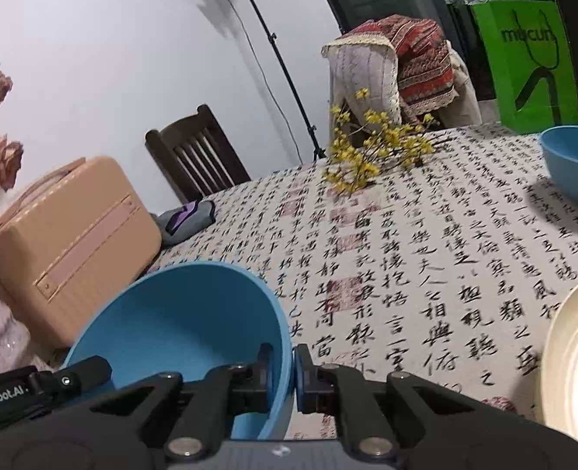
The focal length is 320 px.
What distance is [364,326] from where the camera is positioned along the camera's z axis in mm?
278

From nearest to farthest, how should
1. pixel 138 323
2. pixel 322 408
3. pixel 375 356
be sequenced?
pixel 322 408 < pixel 138 323 < pixel 375 356

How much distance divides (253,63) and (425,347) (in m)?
1.945

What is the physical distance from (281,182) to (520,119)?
0.531 metres

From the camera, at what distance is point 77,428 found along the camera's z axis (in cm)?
4.8

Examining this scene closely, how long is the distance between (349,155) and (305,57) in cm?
143.7

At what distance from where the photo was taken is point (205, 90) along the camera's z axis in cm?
130.5

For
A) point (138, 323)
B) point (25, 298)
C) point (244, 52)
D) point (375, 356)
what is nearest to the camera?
point (138, 323)

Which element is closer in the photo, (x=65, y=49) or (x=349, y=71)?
(x=65, y=49)

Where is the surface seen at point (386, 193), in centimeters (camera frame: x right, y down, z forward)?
(15.0, -6.7, 48.5)

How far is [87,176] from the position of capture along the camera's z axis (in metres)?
0.482

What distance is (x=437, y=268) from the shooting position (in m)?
0.304

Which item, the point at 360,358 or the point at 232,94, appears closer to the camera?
the point at 360,358

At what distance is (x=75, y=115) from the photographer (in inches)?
26.29

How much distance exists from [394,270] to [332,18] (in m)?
1.847

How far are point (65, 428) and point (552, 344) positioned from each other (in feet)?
0.782

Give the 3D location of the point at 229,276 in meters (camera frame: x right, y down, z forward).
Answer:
(-0.032, 0.022, 0.172)

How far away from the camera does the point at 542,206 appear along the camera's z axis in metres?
0.311

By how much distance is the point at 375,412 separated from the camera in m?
0.065

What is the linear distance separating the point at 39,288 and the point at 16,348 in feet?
0.348

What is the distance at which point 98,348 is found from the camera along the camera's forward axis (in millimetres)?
168

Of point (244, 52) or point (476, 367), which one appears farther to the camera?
point (244, 52)

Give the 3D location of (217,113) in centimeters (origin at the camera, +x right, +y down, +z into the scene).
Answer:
(-31.3, -55.1, 135.9)
